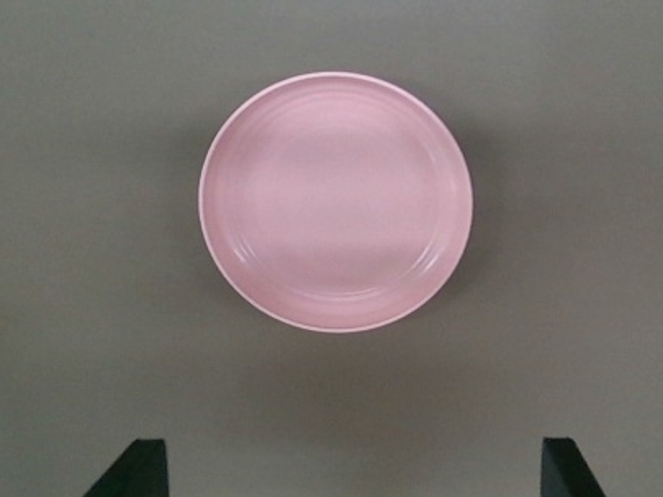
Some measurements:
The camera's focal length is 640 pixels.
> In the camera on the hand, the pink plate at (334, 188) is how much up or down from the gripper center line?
2.1 inches up
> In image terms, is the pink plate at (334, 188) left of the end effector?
yes
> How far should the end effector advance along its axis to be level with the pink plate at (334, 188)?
12.8 inches
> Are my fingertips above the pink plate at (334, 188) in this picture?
no
